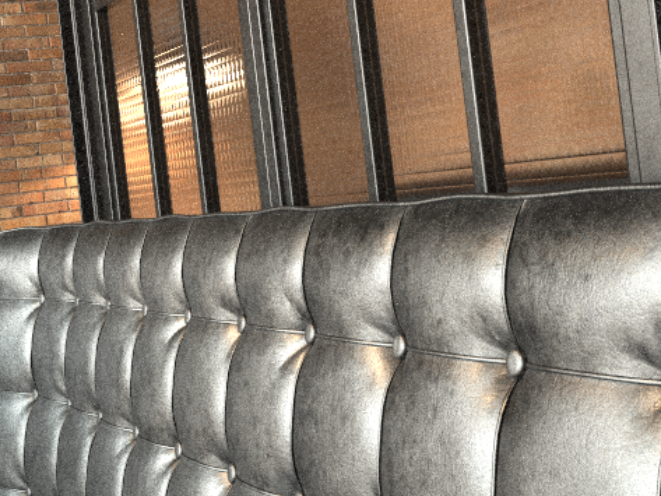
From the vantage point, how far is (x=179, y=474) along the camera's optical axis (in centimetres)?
158

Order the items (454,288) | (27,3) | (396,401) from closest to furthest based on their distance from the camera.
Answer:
(454,288), (396,401), (27,3)

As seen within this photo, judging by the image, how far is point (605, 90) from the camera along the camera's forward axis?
154 centimetres

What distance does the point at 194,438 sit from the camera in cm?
153

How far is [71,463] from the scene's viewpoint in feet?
6.55

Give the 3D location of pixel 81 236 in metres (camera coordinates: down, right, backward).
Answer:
(-0.02, -0.42, -2.09)

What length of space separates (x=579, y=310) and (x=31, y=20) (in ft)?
22.7

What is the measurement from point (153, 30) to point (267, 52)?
684 mm

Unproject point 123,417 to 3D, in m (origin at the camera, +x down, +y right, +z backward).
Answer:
(0.25, -0.30, -1.82)

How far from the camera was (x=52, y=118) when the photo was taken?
7456mm

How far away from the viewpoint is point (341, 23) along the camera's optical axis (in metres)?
2.10

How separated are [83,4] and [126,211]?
0.58m

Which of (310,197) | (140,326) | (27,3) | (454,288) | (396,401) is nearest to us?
(454,288)

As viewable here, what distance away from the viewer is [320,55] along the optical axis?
219 cm

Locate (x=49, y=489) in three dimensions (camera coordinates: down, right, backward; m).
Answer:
(0.41, -0.48, -2.12)

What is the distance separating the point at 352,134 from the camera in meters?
2.12

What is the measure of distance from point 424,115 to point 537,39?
308 mm

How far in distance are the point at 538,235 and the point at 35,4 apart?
6.89 m

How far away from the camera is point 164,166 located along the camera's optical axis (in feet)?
9.77

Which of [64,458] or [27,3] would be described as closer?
[64,458]

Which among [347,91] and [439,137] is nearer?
[439,137]

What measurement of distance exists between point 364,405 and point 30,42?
663 cm

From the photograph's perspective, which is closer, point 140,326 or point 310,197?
point 140,326
